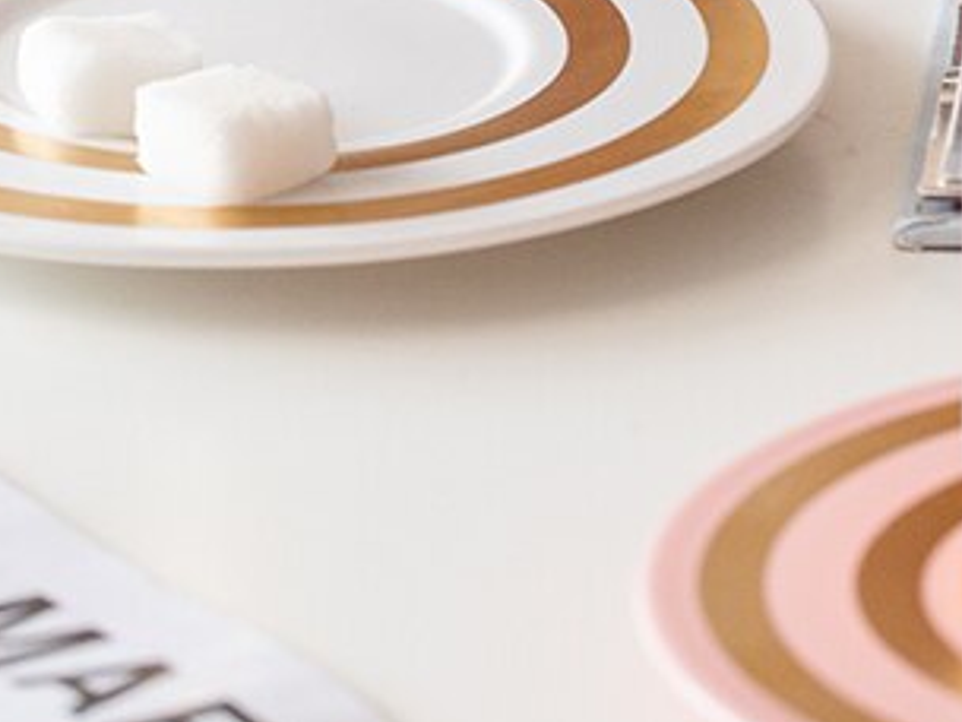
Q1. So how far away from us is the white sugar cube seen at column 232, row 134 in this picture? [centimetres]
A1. 82.1

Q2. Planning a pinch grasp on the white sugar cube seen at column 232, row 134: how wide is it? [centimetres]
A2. 1.9

